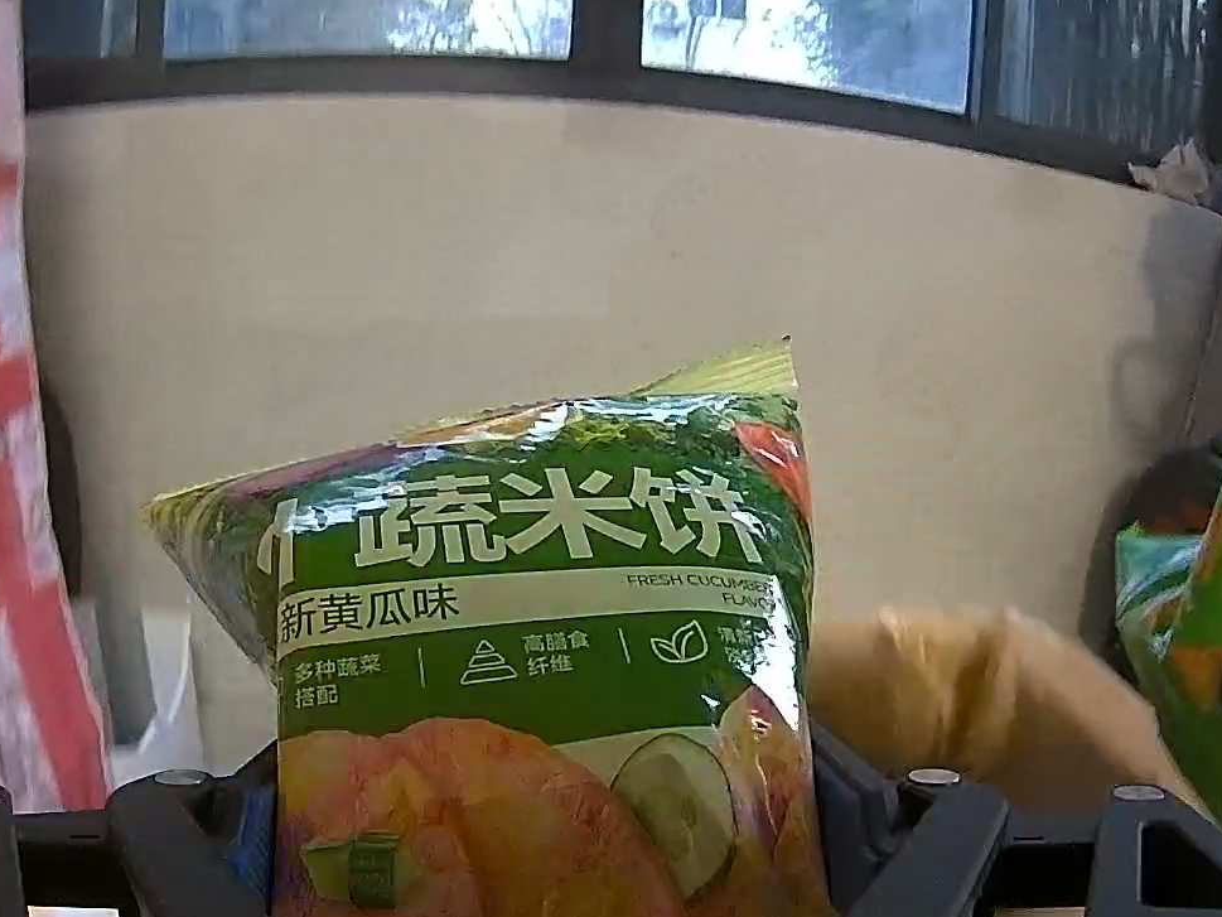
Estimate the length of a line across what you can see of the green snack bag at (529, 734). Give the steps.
True size ~ 7.0 cm
Edge pixels: (279, 794), (802, 670)
Size in pixels = sqrt((802 - 279)**2 + (794 - 670)**2) = 537 px
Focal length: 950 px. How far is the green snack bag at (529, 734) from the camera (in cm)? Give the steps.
Depth = focal length * true size / size in pixels = 950 * 7.0 / 537 = 12.4 cm
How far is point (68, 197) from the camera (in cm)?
117.1
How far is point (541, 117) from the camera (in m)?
1.274
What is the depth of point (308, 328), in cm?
131.0
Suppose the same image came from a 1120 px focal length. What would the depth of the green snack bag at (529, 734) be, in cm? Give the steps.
Depth = focal length * true size / size in pixels = 1120 * 7.0 / 537 = 14.6 cm
